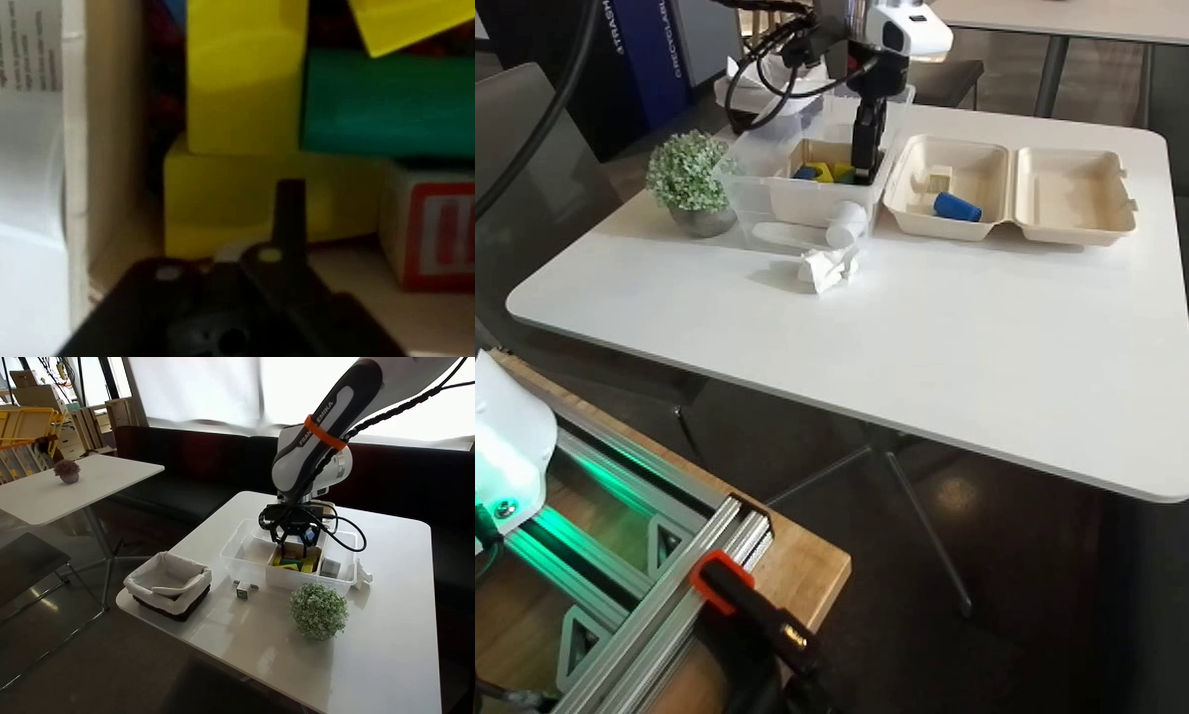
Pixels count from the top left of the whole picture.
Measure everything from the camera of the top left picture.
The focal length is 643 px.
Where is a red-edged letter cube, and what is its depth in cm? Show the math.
Pixel: (460, 234)
Opposite edges: (447, 291), (453, 171)
Size in pixels = sqrt((453 - 447)^2 + (291 - 171)^2) = 120 px
Actual size ≈ 3.0 cm
Depth = focal length * actual size / size in pixels = 643 * 3.0 / 120 = 16.1 cm
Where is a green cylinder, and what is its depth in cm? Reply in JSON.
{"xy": [424, 106], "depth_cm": 15.6}
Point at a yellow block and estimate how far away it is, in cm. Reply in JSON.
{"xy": [249, 33], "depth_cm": 14.9}
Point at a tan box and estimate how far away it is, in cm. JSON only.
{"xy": [75, 129], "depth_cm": 13.1}
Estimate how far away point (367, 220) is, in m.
0.172
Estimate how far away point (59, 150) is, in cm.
16.0
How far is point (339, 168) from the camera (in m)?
0.165
